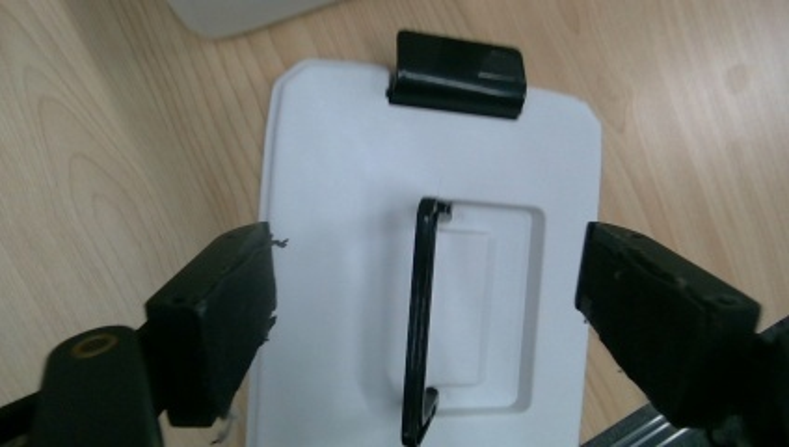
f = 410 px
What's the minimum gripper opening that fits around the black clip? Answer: Somewhere near 0.032 meters.
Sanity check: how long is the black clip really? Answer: About 0.064 meters.
